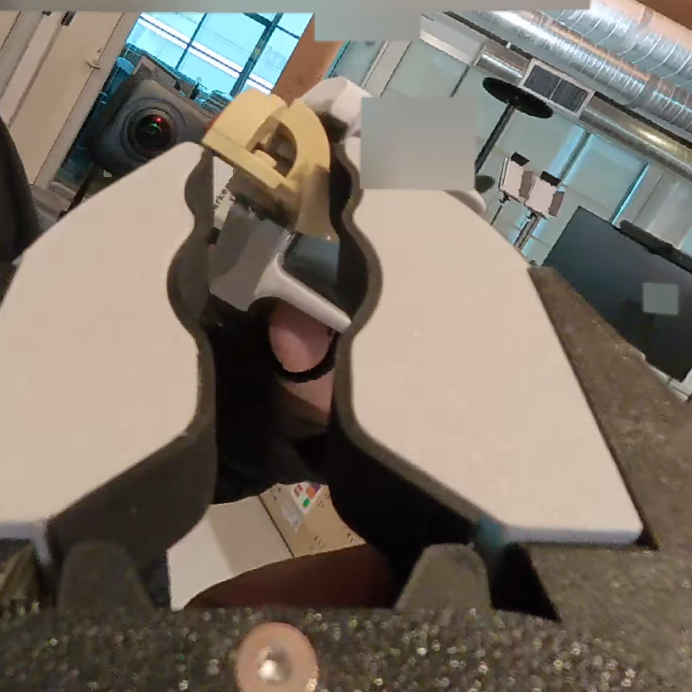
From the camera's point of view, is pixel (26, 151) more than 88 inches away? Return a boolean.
True

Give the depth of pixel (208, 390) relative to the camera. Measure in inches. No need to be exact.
~3 inches

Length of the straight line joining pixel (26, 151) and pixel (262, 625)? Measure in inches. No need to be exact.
~169 inches

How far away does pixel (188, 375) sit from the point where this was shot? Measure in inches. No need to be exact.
~3 inches

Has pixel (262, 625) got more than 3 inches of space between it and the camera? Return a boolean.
False

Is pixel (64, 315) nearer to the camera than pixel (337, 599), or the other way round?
Pixel (64, 315)

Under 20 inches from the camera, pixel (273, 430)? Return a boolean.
True

